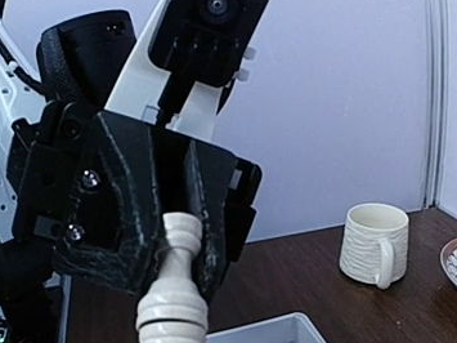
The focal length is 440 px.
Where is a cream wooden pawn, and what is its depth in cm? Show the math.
Pixel: (171, 323)
Edge pixels: (137, 328), (206, 328)
Size in pixels = 206 - 137 = 69 px
Actual size ≈ 1.6 cm
Depth = focal length · actual size / size in pixels = 440 · 1.6 / 69 = 10.2 cm
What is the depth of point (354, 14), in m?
0.64
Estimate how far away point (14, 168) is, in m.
0.32
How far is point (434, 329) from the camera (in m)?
0.46
